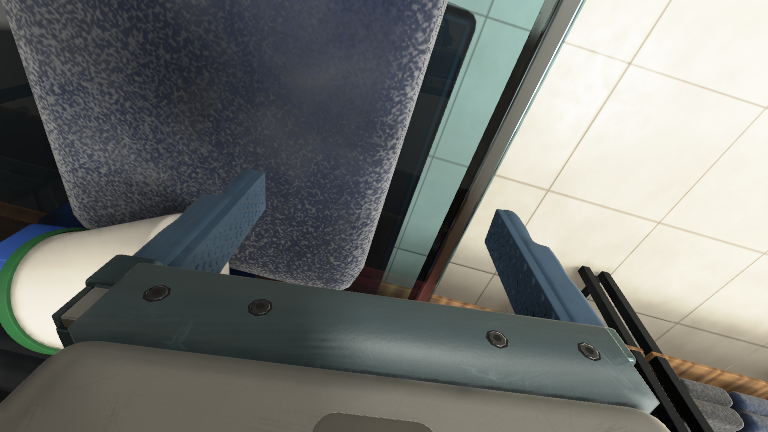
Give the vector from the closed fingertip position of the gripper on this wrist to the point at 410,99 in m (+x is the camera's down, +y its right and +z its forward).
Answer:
(-0.064, 0.017, 0.029)

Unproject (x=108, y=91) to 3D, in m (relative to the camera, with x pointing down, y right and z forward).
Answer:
(-0.072, -0.159, 0.193)

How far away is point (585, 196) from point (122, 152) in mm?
1364

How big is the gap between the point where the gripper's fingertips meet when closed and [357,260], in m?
0.11

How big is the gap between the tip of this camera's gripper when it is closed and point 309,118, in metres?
0.07

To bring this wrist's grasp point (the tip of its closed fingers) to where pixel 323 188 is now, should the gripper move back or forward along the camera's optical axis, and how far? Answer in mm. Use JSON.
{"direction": "forward", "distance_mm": 52}

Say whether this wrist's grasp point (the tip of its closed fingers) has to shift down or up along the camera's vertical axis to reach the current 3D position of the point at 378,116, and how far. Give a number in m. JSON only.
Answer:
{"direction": "up", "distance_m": 0.052}

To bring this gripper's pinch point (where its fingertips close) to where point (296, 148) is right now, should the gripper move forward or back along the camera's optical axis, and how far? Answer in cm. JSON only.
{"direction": "forward", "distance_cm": 3.8}

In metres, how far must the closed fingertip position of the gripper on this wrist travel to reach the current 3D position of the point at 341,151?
0.06

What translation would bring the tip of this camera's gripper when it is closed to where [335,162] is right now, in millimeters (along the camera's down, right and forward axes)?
(-29, -28, 41)

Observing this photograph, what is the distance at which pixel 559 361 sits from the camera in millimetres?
69

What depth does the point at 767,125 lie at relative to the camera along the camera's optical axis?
103.7 centimetres

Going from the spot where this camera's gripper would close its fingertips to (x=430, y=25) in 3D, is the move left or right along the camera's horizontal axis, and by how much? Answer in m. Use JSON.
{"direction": "right", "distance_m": 0.026}

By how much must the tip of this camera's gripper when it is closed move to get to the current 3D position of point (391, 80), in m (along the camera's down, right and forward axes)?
(-0.068, 0.006, 0.014)

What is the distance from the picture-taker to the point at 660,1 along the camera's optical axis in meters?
0.89

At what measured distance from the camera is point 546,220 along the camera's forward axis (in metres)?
1.30

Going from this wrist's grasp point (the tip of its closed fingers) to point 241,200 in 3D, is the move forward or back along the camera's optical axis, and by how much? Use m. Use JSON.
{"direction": "back", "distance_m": 0.032}

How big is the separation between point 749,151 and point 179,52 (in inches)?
62.53

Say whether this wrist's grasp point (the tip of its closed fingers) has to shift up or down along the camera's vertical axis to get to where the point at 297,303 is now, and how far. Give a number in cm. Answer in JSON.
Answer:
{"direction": "down", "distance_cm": 2.2}

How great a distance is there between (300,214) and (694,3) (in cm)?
123.6
